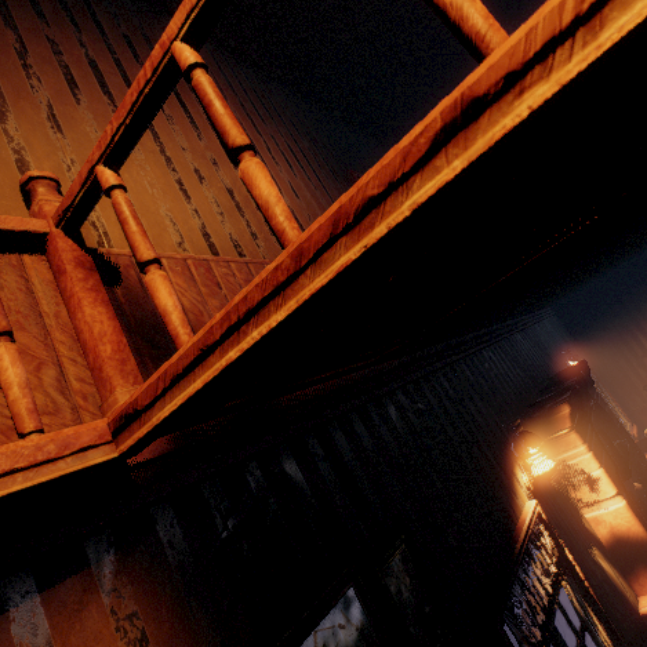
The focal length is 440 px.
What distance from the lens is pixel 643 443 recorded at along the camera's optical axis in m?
8.02

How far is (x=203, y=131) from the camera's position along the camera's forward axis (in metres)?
3.28

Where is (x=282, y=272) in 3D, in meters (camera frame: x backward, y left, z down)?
(-0.91, 0.09, -0.11)

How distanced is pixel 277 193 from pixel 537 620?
303cm

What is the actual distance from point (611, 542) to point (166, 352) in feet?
15.9

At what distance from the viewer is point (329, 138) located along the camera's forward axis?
18.3 feet

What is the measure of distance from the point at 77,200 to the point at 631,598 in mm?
5538

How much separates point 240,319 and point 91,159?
1.00m

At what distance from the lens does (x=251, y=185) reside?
1140mm

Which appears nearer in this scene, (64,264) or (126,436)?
(126,436)

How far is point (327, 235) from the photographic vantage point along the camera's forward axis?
2.76 ft

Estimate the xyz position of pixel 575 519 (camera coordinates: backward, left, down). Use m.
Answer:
(-4.35, -2.46, 1.90)

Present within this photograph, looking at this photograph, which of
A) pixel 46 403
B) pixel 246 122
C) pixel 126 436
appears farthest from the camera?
pixel 246 122

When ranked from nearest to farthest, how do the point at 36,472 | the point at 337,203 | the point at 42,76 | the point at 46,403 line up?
1. the point at 337,203
2. the point at 36,472
3. the point at 46,403
4. the point at 42,76

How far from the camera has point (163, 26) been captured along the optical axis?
3.82m

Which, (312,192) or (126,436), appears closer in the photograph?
(126,436)

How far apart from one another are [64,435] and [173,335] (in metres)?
0.39

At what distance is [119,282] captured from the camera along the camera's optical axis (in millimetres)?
1901

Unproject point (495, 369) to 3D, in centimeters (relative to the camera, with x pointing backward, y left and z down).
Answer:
(-521, -203, 53)

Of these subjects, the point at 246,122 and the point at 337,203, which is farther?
the point at 246,122

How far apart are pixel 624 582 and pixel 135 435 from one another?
511 centimetres

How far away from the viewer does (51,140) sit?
2.13 meters

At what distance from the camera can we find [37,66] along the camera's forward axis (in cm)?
235
